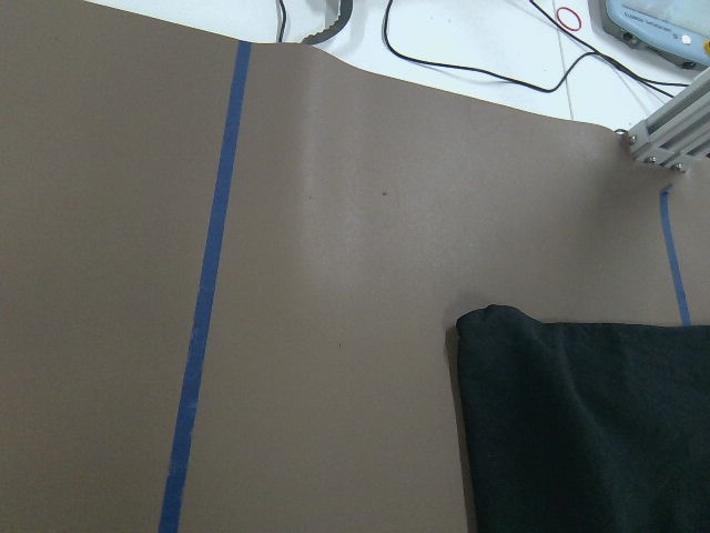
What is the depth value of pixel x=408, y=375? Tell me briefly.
Approximately 35.2 centimetres.
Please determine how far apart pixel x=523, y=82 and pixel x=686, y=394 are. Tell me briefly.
Approximately 41.9 centimetres.
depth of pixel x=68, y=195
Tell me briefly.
32.8 centimetres or so.
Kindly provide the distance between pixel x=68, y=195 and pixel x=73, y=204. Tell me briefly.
approx 0.7 centimetres
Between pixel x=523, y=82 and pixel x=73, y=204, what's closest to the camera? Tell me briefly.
pixel x=73, y=204
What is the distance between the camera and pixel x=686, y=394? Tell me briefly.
I'd estimate 40.8 centimetres.
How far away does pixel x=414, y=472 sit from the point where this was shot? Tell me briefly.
Depth: 32.9 centimetres.
